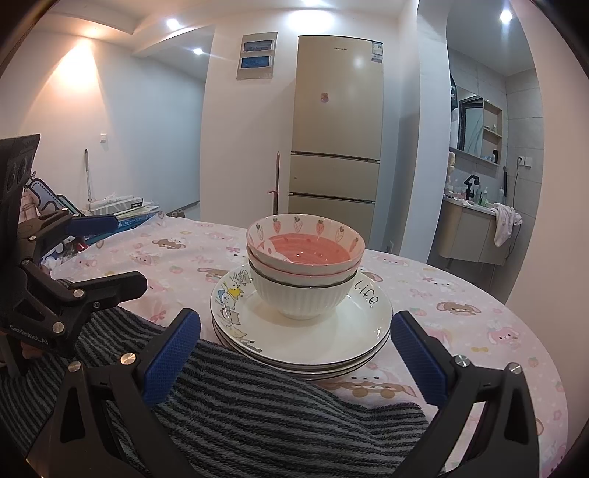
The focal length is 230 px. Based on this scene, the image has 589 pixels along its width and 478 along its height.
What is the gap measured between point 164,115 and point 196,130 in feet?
2.571

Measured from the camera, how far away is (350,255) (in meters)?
0.232

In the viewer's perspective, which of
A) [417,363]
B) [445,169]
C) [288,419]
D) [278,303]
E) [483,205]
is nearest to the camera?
[417,363]

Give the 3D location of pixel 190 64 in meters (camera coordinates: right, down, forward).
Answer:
(-1.543, -2.722, 2.292)

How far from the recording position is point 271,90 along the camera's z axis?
148.6 cm

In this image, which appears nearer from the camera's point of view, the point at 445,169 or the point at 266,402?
the point at 266,402

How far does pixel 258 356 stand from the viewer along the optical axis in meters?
0.151

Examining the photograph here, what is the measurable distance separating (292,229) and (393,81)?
183.8 centimetres

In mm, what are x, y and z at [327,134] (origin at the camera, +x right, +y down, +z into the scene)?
(186, -618, 1133)

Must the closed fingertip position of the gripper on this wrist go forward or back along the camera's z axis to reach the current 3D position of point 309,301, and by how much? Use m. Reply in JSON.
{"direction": "forward", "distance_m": 0.059}

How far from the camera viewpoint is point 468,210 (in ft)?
3.837

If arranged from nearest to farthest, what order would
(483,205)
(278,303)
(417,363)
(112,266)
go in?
1. (417,363)
2. (278,303)
3. (112,266)
4. (483,205)

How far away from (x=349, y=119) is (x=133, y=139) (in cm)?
248.0

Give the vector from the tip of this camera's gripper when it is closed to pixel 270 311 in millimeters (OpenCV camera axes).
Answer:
(-27, 36, 110)

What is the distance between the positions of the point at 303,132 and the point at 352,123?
27.6 centimetres

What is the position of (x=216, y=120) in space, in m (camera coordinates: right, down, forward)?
(-0.655, -1.071, 1.633)

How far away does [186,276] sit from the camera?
337mm

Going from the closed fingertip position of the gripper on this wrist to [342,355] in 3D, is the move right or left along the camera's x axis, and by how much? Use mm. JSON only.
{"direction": "right", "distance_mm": 42}

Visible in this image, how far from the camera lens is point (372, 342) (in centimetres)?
17.5

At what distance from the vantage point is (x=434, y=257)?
1581 millimetres

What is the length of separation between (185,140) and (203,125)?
5.490 ft

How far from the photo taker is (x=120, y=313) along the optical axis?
0.178 m

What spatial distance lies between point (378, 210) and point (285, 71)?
1.374 metres

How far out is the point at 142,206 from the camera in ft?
1.914

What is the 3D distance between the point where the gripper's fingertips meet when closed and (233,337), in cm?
7.6

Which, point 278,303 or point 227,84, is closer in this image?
point 278,303

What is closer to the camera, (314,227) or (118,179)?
(314,227)
